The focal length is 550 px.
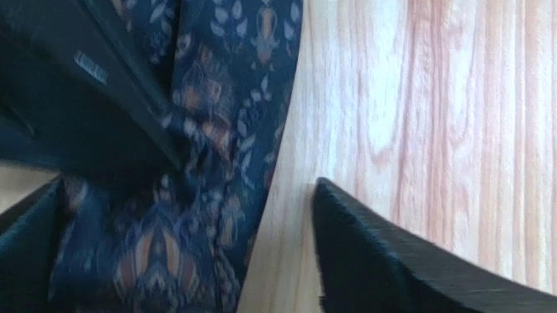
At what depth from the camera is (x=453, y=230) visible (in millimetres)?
160

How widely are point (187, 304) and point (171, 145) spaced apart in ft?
0.12

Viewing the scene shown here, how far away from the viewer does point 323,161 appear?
15.8 cm

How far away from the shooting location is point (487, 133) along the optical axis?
16.2 cm

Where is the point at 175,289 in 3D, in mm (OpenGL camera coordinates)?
(-24, -31, -126)

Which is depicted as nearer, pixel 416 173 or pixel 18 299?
pixel 18 299

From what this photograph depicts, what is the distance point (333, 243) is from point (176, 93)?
5.4 cm

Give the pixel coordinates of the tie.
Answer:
[217,6]

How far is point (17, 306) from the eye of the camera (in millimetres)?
98

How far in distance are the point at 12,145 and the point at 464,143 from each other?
0.12 meters

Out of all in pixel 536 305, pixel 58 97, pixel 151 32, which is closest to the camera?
pixel 536 305

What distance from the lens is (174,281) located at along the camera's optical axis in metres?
0.13

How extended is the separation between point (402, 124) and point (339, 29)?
32 mm

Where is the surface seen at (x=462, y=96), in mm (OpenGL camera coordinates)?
(51, 17, -162)

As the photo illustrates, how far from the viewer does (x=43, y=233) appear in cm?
11.4

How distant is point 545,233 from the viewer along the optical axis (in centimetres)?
16.2

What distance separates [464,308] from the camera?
76mm

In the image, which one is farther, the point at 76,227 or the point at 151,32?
the point at 151,32
